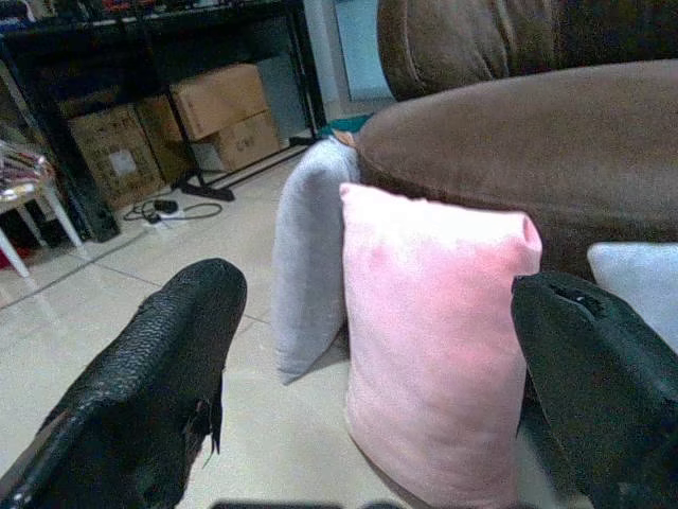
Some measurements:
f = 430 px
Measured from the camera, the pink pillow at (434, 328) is 42 cm away.
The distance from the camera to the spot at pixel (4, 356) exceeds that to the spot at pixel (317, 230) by 39 cm.
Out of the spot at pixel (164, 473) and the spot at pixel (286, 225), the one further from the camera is the spot at pixel (286, 225).
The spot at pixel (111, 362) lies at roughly 6 cm from the camera.
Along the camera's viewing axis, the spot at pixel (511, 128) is 49 cm out.
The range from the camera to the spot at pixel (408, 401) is 47 cm.
